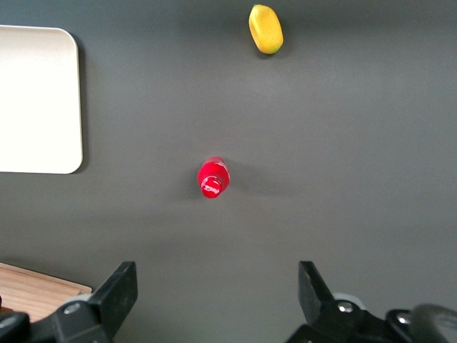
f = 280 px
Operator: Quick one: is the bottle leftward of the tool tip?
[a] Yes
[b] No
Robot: [a]
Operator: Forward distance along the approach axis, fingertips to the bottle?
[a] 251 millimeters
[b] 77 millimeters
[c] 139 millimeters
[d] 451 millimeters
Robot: [a]
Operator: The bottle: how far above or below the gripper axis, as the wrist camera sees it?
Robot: 12 millimeters up.
